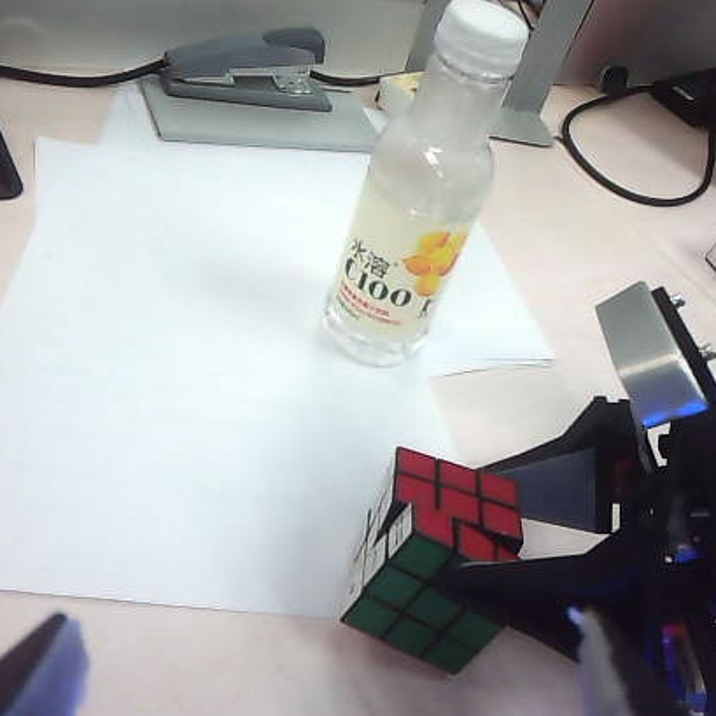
(1) Is the bottle left or right of the gripper, and by how much?
Solution: right by 0.7 inches
(2) How far away along the pointing direction is the bottle from the gripper fingertips?
[A] 17.6 inches
[B] 12.0 inches
Solution: [B] 12.0 inches
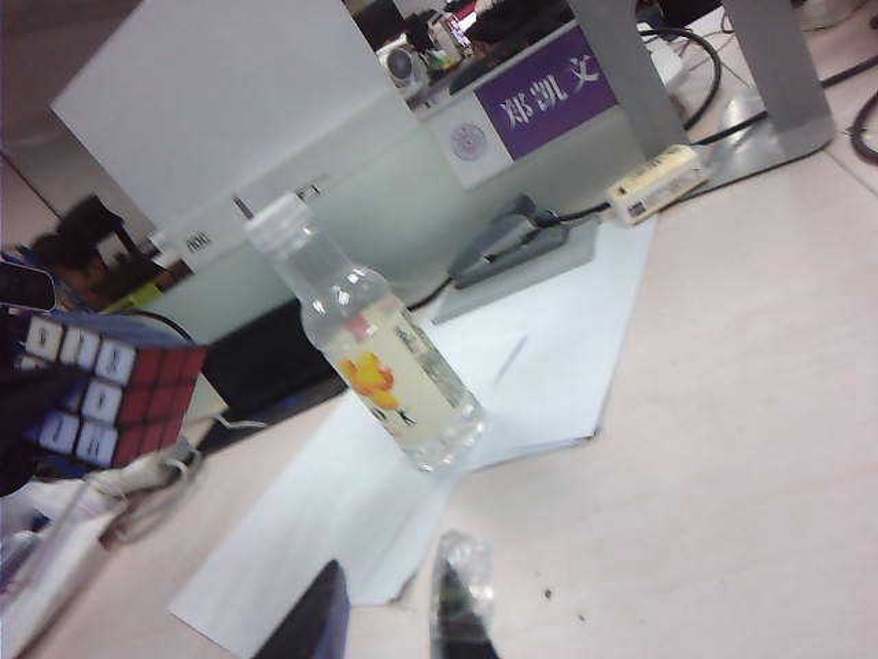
(3) Is the bottle left or right of the gripper, and by how much?
[A] right by 1.8 inches
[B] left by 1.8 inches
Solution: [B] left by 1.8 inches
(4) How far away along the pointing direction is the bottle from the gripper fingertips?
[A] 6.2 inches
[B] 10.5 inches
[C] 2.2 inches
[D] 3.7 inches
Solution: [B] 10.5 inches
